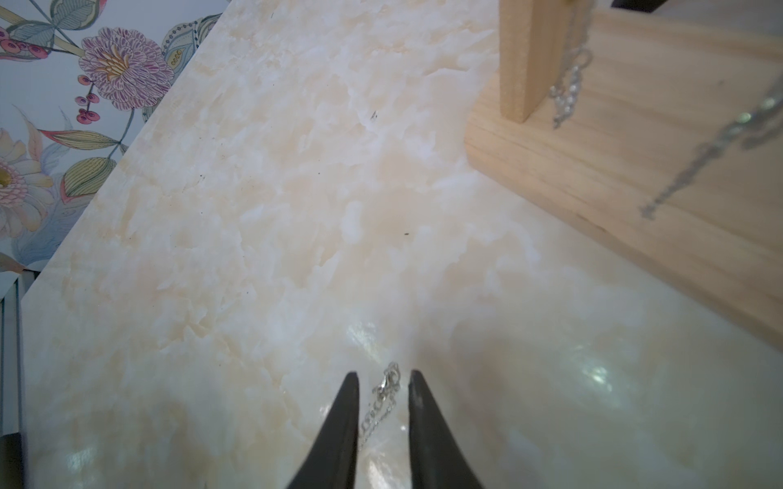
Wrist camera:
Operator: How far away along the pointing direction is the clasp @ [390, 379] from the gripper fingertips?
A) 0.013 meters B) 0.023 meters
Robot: B) 0.023 meters
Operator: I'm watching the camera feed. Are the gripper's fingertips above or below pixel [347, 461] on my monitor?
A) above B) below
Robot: A) above
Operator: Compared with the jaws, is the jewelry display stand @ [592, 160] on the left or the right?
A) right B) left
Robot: A) right
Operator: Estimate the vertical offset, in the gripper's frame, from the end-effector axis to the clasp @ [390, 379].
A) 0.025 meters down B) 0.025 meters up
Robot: A) 0.025 meters down
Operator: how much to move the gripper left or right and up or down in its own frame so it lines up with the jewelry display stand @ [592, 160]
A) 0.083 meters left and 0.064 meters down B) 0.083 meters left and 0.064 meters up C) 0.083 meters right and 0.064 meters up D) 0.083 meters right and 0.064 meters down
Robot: C) 0.083 meters right and 0.064 meters up
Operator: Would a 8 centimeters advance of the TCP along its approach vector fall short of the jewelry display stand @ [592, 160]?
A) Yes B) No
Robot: B) No
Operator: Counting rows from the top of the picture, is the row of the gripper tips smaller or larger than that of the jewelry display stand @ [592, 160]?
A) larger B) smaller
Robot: A) larger
